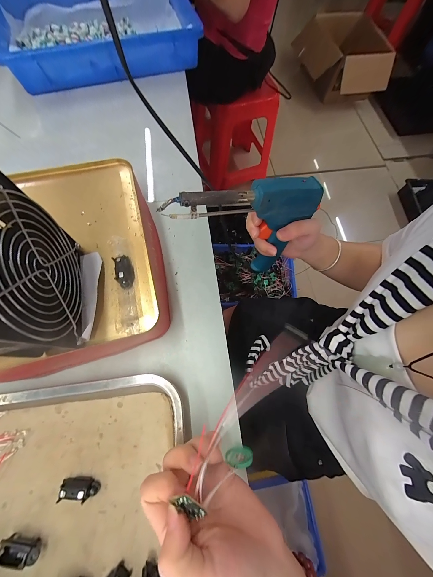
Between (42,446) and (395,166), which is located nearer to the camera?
(42,446)

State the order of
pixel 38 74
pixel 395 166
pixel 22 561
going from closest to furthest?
pixel 22 561 → pixel 38 74 → pixel 395 166

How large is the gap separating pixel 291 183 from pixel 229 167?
4.065 ft

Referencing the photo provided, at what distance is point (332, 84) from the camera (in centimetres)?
164.2

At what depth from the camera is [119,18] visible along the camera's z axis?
45.4cm

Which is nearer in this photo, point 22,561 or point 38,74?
point 22,561

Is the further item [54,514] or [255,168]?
[255,168]

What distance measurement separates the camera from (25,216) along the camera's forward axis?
18.3 centimetres

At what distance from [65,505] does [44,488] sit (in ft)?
0.100

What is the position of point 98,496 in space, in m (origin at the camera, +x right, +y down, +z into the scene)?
(-0.121, 0.214, 0.213)

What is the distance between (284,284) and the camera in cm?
80.1

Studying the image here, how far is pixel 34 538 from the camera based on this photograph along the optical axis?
0.661ft

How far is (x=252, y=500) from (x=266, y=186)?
0.293 m

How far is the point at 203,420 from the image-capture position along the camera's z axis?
23.6 cm

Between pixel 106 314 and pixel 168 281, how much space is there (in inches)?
3.89

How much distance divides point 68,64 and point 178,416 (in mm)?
595

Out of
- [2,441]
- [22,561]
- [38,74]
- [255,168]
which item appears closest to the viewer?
[22,561]

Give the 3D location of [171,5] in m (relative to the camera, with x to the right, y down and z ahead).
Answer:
(-0.099, -0.625, 0.460)

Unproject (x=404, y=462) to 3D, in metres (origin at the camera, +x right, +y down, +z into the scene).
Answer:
(0.163, 0.150, 0.180)

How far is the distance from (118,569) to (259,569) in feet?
0.506

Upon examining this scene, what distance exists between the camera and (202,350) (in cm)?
27.0

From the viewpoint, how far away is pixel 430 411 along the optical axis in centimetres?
16.1

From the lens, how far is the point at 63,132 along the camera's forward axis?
46.4 centimetres
